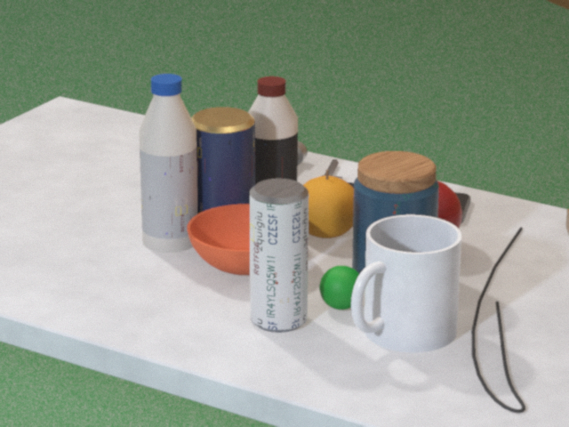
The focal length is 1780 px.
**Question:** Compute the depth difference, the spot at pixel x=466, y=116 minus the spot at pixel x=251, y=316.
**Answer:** Approx. 2.77 m.

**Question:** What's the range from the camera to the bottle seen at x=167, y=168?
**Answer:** Approx. 1.75 m.

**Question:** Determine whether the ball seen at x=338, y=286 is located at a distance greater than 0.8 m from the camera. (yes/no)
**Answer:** Yes.

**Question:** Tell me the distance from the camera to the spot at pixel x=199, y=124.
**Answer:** Approx. 1.78 m.

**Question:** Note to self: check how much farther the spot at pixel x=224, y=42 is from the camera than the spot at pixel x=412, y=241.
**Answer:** Approx. 3.29 m.

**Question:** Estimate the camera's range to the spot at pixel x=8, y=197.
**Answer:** Approx. 1.92 m.

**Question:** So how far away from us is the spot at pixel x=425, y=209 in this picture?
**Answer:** Approx. 1.68 m.

